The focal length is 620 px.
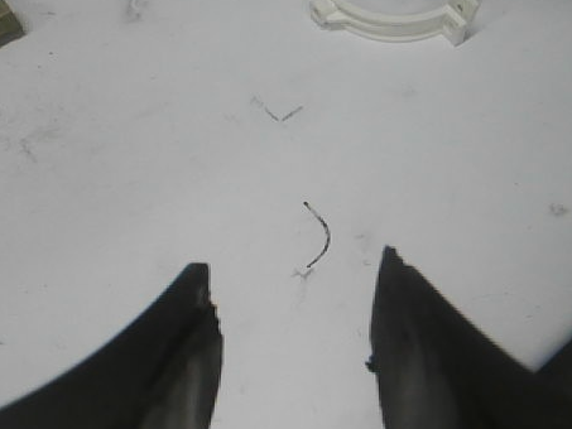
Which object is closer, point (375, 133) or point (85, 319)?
point (85, 319)

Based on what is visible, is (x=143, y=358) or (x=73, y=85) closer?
(x=143, y=358)

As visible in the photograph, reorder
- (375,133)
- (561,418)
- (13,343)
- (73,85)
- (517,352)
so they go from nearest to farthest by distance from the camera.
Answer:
(561,418)
(517,352)
(13,343)
(375,133)
(73,85)

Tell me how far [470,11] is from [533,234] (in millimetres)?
155

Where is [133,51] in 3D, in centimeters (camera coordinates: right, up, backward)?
(-10.8, 11.6, -43.5)

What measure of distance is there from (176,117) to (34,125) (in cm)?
9.3

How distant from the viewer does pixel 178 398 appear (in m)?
0.090

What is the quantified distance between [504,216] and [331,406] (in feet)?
0.485

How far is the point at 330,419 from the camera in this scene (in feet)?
1.061

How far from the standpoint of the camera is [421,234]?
14.25 inches

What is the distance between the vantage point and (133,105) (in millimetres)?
415

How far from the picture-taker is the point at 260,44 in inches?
16.94

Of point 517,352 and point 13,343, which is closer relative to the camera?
point 517,352

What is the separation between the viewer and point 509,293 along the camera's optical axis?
0.344 metres

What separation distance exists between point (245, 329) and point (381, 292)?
0.767ft

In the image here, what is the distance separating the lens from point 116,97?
418 millimetres

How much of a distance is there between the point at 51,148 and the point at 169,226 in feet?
0.329

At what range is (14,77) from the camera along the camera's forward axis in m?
0.430

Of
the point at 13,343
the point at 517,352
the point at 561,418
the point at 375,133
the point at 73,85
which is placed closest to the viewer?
the point at 561,418

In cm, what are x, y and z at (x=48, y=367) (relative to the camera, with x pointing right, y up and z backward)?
(-12.7, -8.1, -34.4)

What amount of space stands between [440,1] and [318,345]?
0.261 m

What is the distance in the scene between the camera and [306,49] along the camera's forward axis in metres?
0.425

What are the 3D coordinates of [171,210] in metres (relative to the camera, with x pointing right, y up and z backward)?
(-0.070, 0.003, -0.380)
